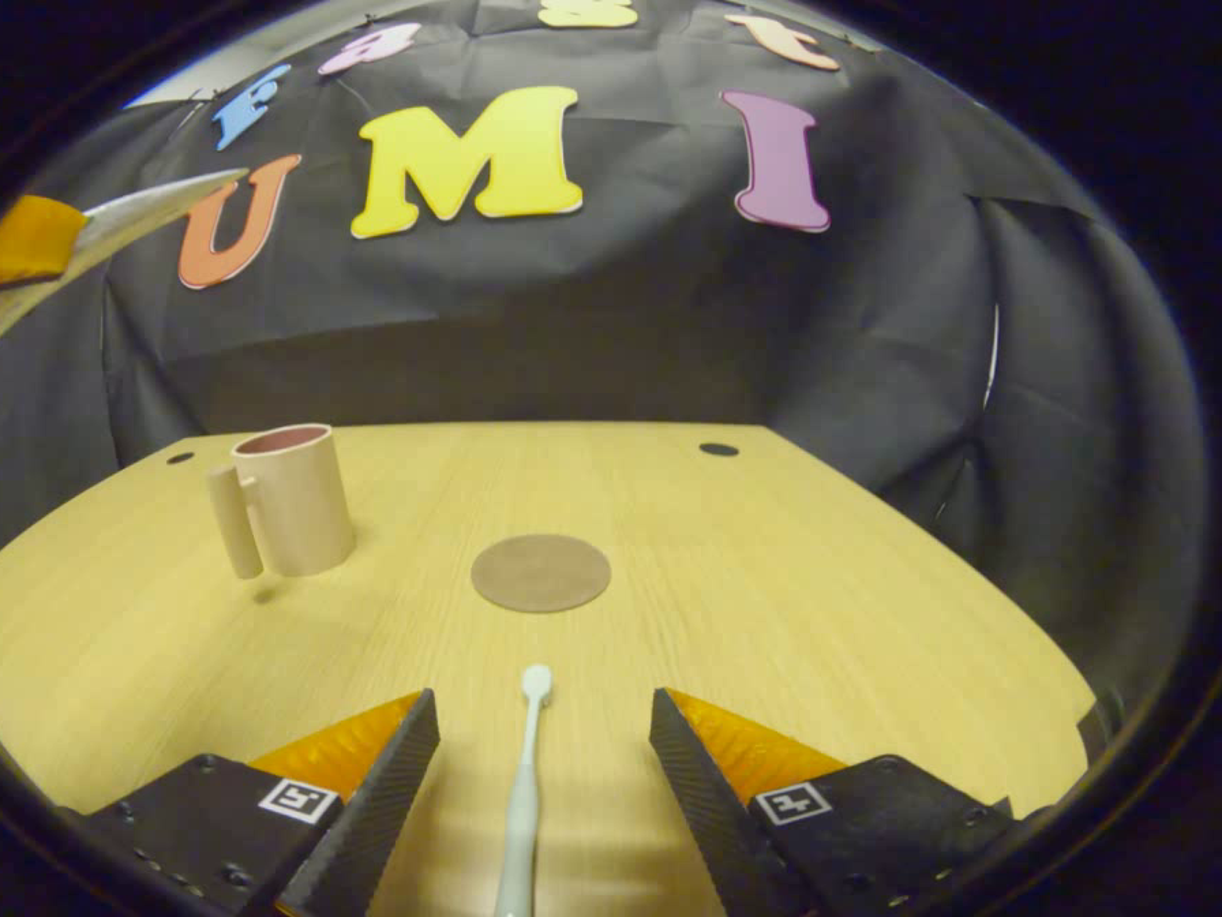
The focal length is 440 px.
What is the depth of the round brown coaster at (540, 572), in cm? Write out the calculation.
True size ≈ 9.0 cm
Edges: (471, 573), (610, 573)
Size in pixels = 610 - 471 = 139 px
Depth = focal length * true size / size in pixels = 440 * 9.0 / 139 = 28.5 cm
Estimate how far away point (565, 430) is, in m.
0.610
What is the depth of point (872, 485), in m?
0.617
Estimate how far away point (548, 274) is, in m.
0.528
